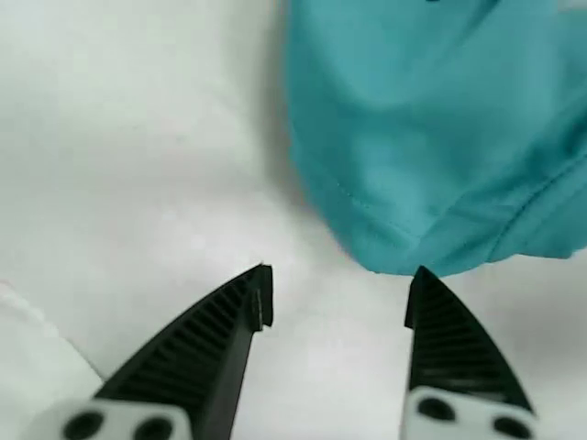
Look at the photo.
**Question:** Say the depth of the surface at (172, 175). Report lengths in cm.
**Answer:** roughly 16.4cm

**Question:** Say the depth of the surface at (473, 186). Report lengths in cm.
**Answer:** roughly 15.9cm

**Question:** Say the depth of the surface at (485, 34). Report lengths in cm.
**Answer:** roughly 13.7cm

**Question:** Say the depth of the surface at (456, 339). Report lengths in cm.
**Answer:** roughly 9.4cm

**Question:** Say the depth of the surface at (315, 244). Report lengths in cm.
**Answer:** roughly 17.9cm

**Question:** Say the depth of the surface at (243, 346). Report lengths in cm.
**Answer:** roughly 10.9cm

